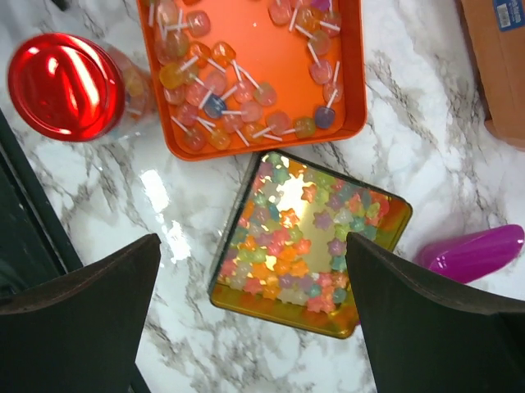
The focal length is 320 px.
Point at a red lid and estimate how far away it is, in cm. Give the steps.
Location: (66, 85)
Edge pixels: (66, 34), (66, 140)
Size in pixels = 140 - 34 = 106 px
Real size ≈ 6.0 cm
Distance = focal length · real size / size in pixels = 320 · 6.0 / 106 = 18.1 cm
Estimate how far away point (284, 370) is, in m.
0.426
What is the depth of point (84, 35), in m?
0.299
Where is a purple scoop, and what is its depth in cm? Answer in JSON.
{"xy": [465, 258], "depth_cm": 36.7}
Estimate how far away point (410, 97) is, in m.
0.353
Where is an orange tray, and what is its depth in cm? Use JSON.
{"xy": [272, 53], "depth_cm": 32.0}
